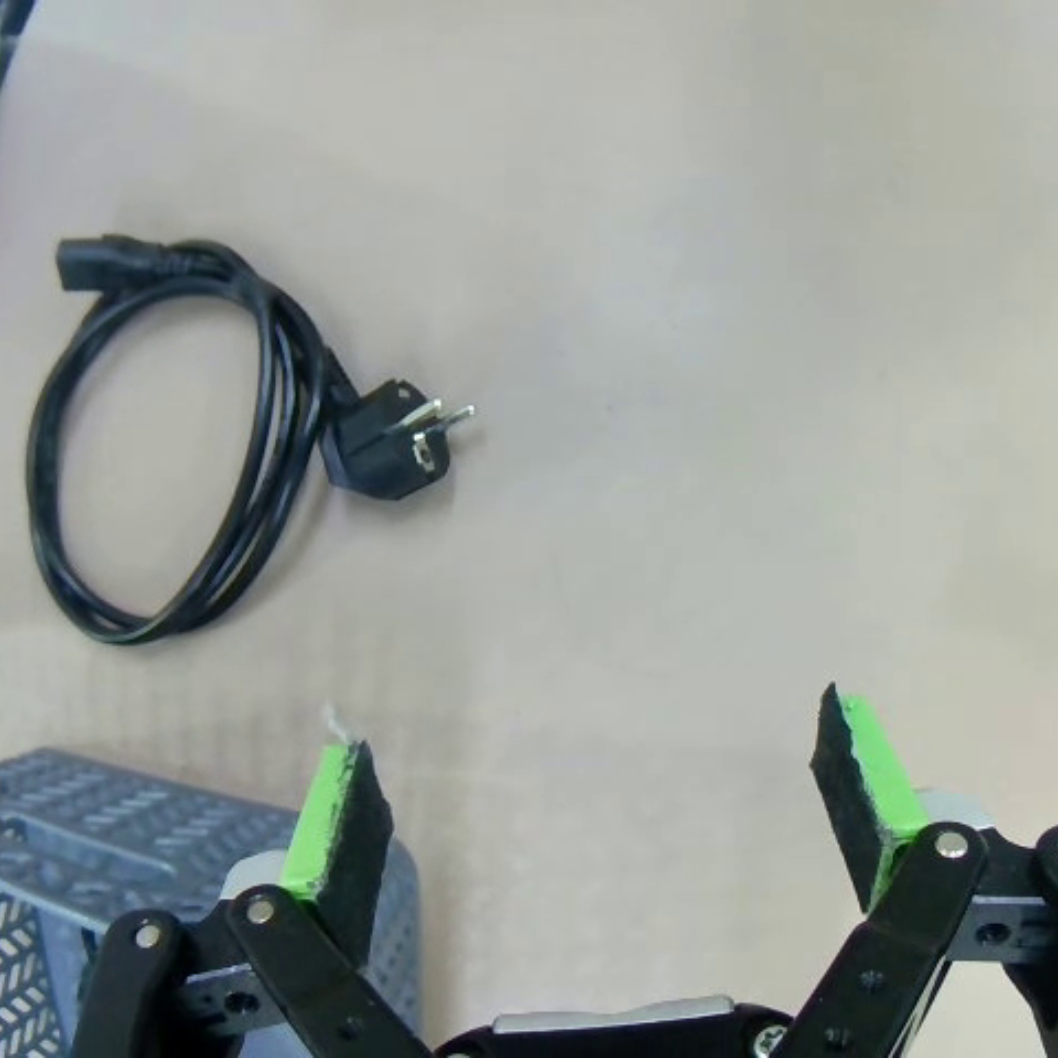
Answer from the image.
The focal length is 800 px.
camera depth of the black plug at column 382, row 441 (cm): 25
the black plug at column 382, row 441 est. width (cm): 4
